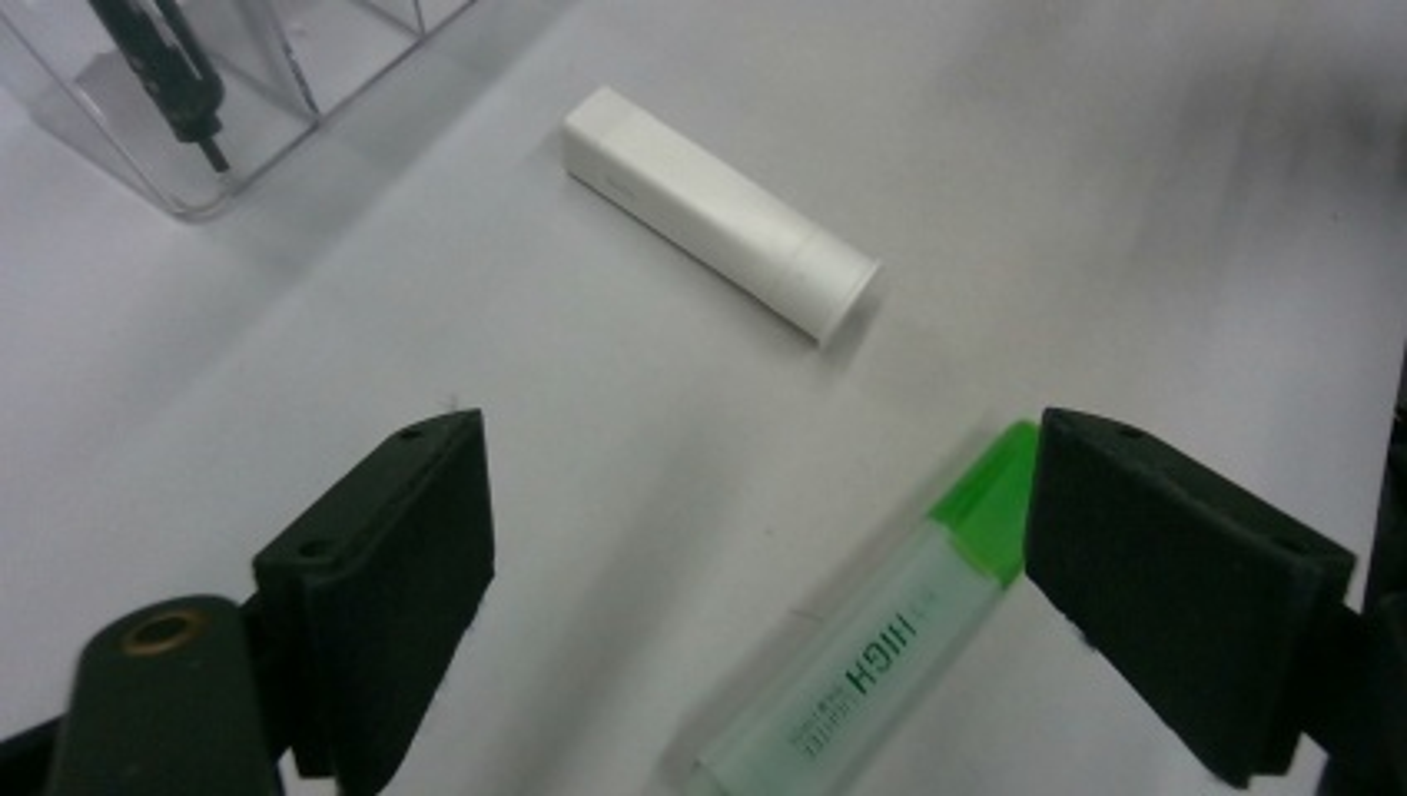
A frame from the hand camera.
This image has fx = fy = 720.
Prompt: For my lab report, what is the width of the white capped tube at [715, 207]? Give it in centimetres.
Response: 2.4 cm

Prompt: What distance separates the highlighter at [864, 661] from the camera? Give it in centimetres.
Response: 15.1 cm

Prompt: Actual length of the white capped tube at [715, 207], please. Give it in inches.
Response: 3.5 in

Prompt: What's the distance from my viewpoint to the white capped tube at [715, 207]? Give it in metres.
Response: 0.180 m

